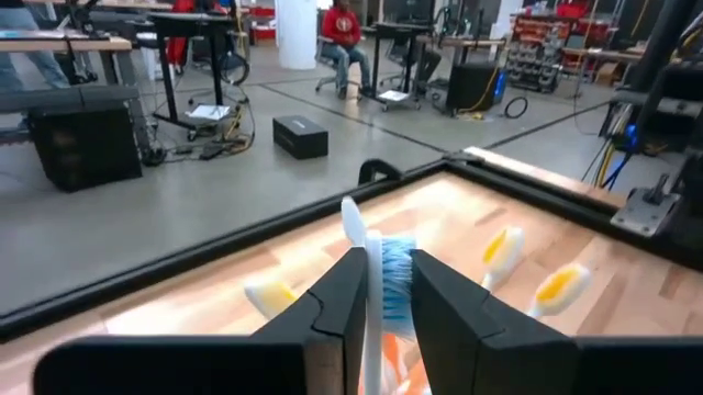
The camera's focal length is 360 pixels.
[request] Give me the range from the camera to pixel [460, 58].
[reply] ~4.30 m
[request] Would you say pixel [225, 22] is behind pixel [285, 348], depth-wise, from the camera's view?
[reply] Yes
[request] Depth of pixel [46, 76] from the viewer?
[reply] ~2.42 m
